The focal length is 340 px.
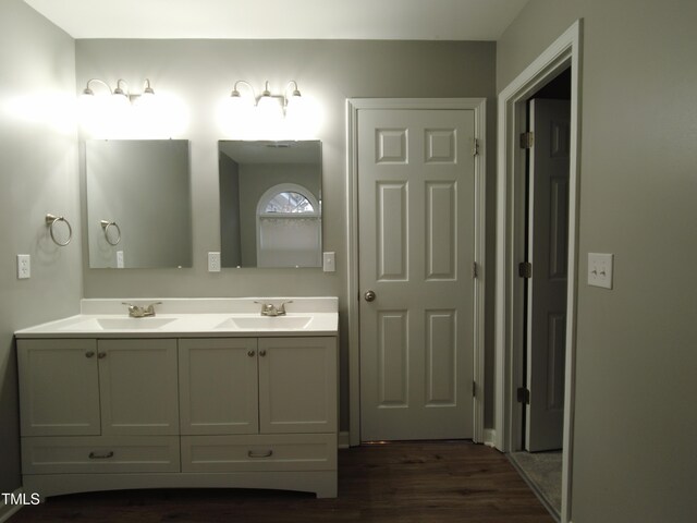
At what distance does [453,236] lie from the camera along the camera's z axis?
2.13 meters

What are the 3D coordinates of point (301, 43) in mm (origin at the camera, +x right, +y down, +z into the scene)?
(-289, -1334, 2078)

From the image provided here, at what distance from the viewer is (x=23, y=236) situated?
5.74 ft

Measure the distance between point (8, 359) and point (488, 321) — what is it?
2.58 meters

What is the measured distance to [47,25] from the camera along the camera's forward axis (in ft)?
6.15

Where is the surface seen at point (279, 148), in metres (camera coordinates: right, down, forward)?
(-0.43, -0.69, 2.09)

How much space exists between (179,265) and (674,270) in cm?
230

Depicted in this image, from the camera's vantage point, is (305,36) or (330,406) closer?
(330,406)

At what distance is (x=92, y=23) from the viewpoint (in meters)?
1.92

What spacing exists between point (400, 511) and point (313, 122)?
7.16 ft

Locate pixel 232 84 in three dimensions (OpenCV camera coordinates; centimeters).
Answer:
(-71, -109, 209)

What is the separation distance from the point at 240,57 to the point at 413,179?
1293 mm

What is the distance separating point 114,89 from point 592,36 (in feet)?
8.04

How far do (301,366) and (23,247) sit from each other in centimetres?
155

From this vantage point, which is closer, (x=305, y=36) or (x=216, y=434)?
(x=216, y=434)

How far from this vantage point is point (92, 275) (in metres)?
2.12

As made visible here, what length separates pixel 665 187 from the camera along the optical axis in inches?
39.3

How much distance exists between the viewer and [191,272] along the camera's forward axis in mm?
2137

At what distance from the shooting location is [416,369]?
2166mm

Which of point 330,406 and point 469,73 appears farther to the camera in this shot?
point 469,73

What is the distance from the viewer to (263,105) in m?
2.01
